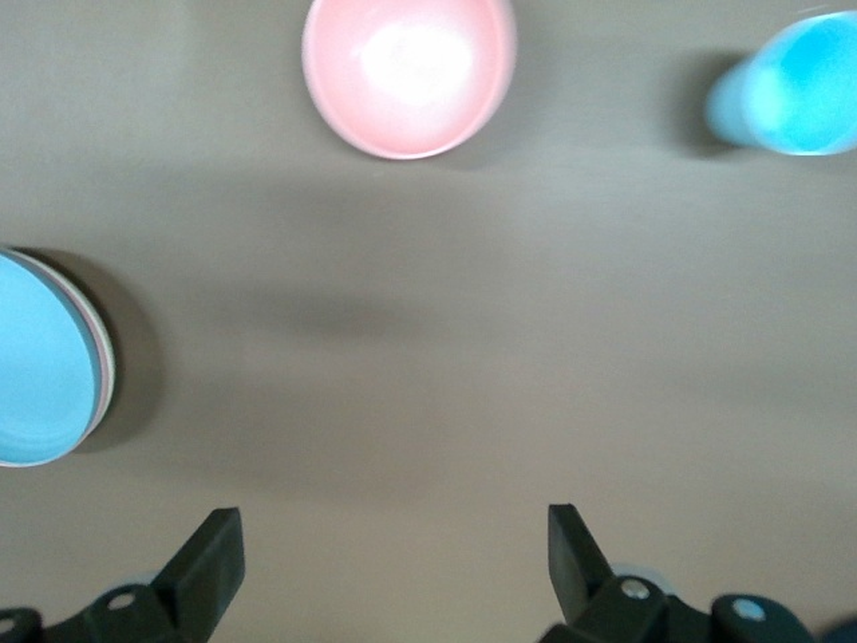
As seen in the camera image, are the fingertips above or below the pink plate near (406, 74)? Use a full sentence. The fingertips appear below the pink plate near (406, 74) in the camera image.
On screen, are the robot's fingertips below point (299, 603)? No.
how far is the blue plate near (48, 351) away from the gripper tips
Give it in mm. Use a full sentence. The gap between the jaw tips and the blue plate near (48, 351) is about 434 mm.
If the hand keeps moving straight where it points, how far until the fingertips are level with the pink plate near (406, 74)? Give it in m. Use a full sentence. The pink plate near (406, 74) lies ahead of the gripper tips, along the gripper axis, by 0.242 m.
